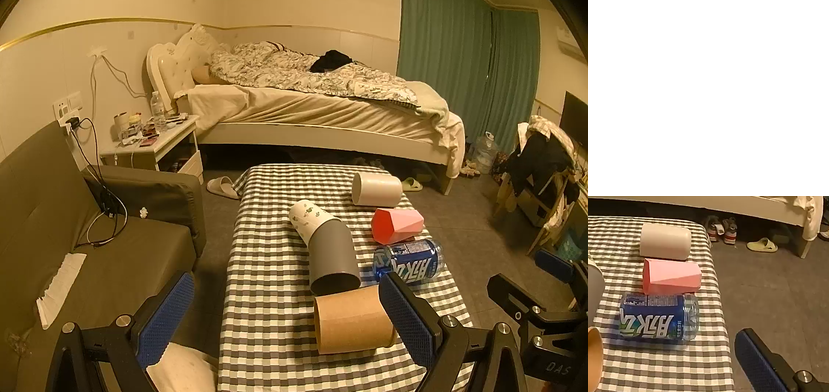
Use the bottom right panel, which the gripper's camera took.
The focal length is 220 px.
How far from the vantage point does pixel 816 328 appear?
3.731 feet

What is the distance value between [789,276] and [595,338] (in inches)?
52.95

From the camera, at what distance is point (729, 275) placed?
1292mm

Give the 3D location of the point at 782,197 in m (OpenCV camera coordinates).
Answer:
(0.503, -0.577, 1.264)

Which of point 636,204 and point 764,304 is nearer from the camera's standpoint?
point 764,304

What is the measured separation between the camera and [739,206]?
1.299 metres

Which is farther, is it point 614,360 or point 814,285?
point 814,285

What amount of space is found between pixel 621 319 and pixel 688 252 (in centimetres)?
22.4

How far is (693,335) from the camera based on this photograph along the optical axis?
315 millimetres

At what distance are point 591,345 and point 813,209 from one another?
4.827ft

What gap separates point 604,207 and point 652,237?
1398mm

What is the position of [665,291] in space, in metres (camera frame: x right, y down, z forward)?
(-0.072, -0.004, 0.367)

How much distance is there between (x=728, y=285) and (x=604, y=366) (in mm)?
994

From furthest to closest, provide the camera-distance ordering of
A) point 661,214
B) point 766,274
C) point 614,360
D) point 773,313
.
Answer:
point 661,214
point 766,274
point 773,313
point 614,360

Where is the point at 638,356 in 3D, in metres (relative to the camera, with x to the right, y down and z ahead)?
(-0.098, 0.094, 0.304)

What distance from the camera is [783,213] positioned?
1328mm

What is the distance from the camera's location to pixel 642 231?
41.4 centimetres

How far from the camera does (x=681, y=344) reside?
1.104 feet

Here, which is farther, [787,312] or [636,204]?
[636,204]

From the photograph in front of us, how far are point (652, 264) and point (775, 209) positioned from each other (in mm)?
1195

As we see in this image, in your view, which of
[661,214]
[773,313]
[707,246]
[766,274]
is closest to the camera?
[707,246]

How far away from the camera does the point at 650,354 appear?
312mm

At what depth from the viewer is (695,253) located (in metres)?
0.503
